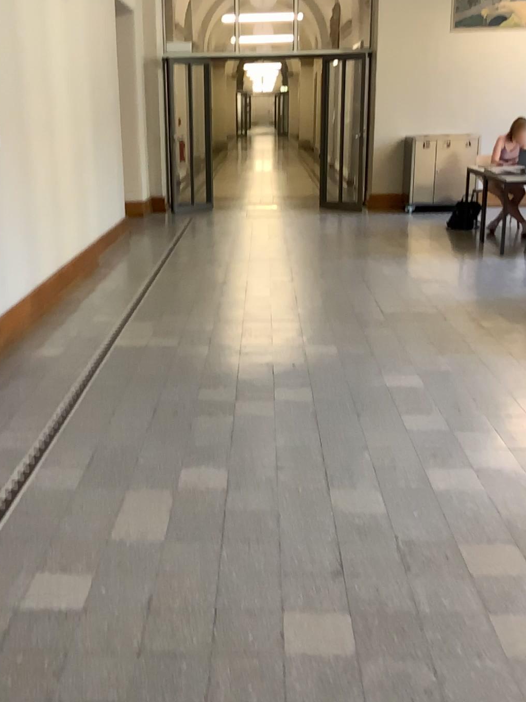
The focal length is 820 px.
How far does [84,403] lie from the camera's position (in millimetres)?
4195

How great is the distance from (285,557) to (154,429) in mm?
1266

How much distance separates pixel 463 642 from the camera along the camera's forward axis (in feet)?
7.75

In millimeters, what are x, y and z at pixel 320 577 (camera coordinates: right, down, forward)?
(182, 720, 2678)

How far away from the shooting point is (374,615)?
2482mm

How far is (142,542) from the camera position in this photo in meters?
2.88

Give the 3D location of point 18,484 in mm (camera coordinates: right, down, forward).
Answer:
(-982, 536, 3296)

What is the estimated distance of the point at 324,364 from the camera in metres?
4.75

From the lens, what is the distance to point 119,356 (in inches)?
193

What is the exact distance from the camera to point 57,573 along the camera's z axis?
268 centimetres

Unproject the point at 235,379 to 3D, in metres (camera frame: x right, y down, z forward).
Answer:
(-0.15, 0.16, 4.54)

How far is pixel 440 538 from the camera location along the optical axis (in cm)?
292

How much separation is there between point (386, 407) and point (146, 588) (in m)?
1.88

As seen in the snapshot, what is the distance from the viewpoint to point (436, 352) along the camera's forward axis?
491 centimetres
